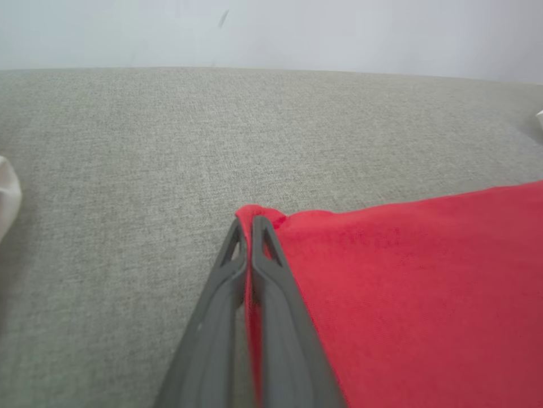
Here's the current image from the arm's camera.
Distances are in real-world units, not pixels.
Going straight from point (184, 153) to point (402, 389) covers 0.134 m.
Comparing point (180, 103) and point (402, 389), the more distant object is point (180, 103).
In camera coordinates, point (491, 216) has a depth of 0.154 m.
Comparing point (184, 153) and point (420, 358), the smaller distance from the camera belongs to point (420, 358).
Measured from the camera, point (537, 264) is 0.137 m away.
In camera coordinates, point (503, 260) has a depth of 0.134 m.
